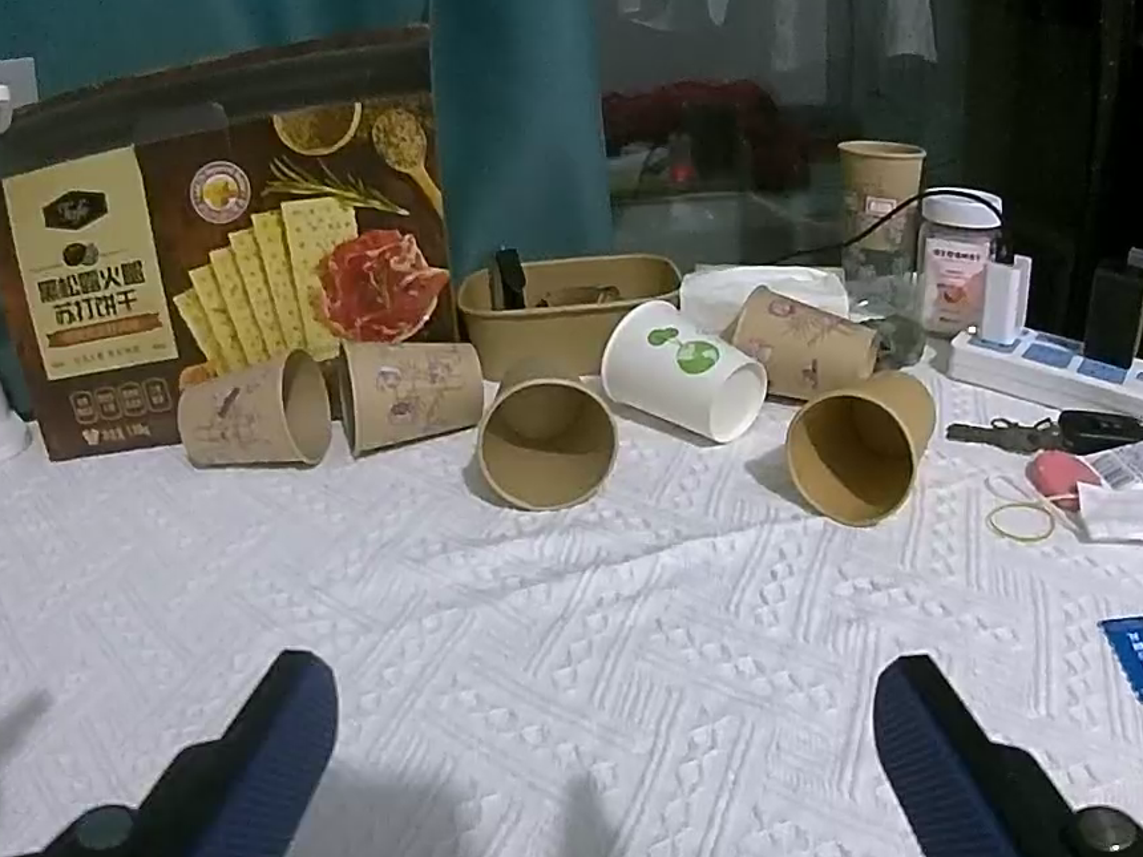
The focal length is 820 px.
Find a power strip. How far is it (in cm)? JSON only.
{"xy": [1074, 362], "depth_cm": 49.3}
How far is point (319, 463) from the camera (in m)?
0.498
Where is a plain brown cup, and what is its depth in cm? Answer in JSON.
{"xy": [549, 441], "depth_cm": 45.5}
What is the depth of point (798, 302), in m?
0.518
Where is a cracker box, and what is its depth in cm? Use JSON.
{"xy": [217, 269], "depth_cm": 48.4}
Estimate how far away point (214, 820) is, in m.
0.071
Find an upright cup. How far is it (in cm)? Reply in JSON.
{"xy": [881, 195], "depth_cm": 61.2}
